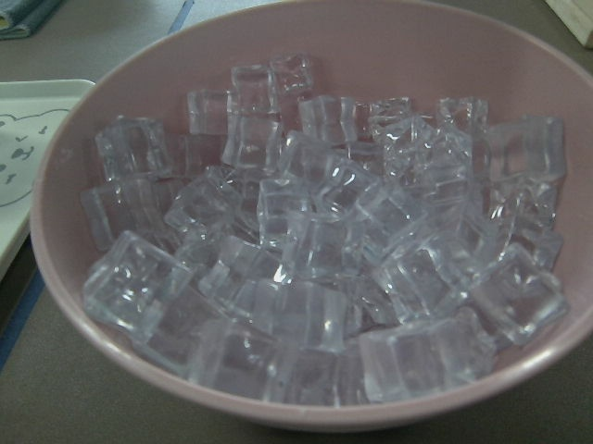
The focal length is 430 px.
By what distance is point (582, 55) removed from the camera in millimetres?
339

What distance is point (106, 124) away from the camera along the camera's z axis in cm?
18.1

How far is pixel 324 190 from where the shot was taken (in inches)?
7.47

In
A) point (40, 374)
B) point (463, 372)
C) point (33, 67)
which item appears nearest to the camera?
point (463, 372)

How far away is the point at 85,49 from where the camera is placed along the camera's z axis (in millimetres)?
405

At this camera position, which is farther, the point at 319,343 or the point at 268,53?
the point at 268,53

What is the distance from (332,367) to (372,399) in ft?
0.05

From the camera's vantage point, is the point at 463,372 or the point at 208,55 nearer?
the point at 463,372

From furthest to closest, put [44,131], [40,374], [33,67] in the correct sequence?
[33,67] > [44,131] > [40,374]

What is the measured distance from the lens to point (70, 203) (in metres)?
0.15

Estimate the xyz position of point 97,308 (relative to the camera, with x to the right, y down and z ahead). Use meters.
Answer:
(-0.053, 0.022, 0.115)

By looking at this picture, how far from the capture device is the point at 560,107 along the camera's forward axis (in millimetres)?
157

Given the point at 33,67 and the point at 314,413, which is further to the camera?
the point at 33,67

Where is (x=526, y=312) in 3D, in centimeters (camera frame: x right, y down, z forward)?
(7.3, 2.8, 13.6)

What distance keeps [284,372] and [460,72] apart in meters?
0.15

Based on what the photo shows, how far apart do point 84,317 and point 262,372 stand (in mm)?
50

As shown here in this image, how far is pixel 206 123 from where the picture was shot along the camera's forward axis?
0.691 feet

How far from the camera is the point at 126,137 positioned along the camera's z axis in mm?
179

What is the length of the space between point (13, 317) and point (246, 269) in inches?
5.93

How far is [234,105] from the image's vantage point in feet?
0.70

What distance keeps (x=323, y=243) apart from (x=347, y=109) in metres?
0.09

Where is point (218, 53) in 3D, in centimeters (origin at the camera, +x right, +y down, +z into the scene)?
(-3.8, -8.3, 20.9)

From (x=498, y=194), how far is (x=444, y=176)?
2.3cm
